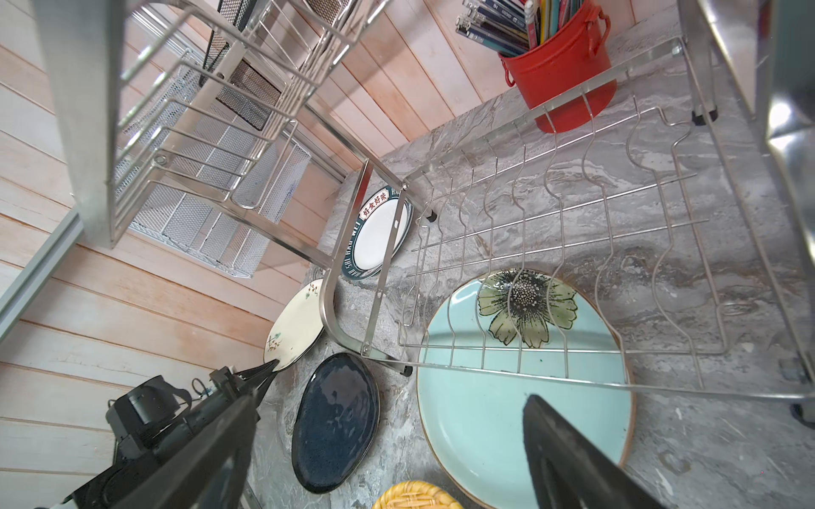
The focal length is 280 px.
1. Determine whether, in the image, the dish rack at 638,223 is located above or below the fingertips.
above
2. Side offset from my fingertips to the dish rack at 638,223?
9.1 inches right
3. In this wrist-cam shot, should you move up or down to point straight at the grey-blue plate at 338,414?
down
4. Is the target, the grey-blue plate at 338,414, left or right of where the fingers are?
left
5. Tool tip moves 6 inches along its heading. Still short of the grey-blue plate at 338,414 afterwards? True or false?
true
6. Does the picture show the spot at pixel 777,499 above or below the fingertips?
below
